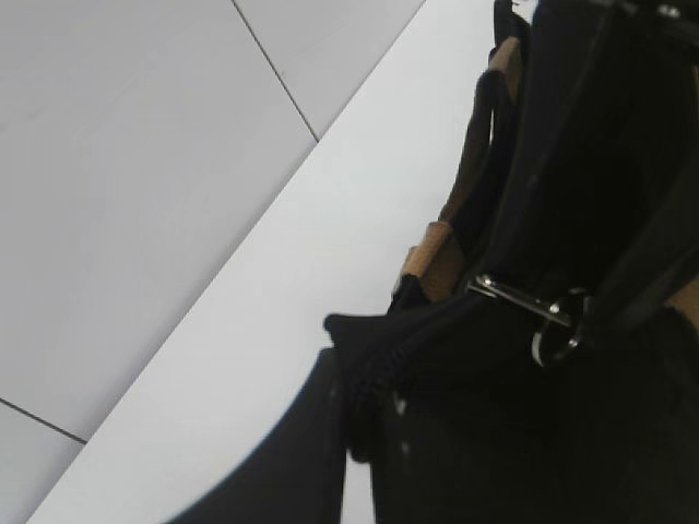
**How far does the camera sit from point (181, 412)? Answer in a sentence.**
From where the picture was taken, point (181, 412) is about 41.4 cm away.

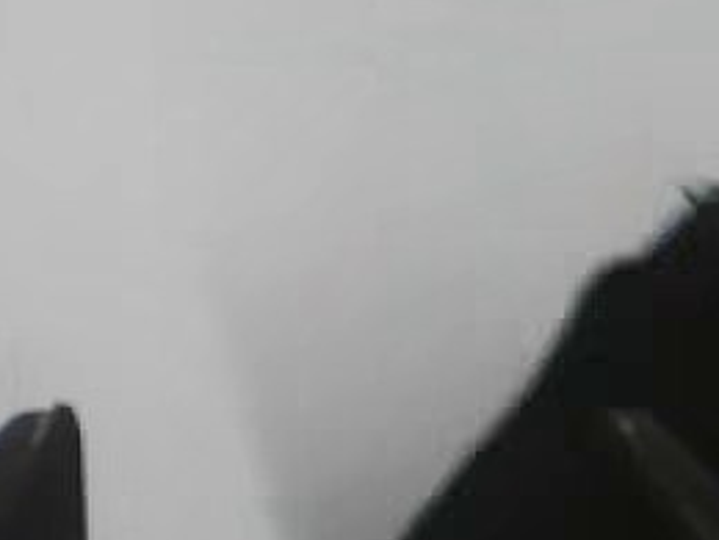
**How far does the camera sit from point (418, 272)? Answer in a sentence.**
From where the picture was taken, point (418, 272) is about 38.9 cm away.

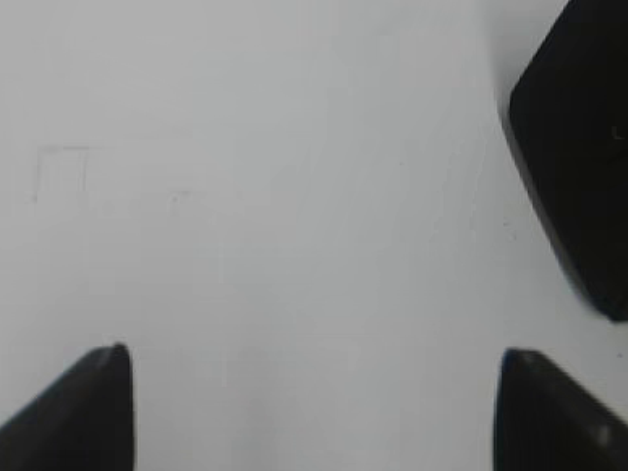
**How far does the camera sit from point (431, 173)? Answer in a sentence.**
From where the picture was taken, point (431, 173) is about 40.7 cm away.

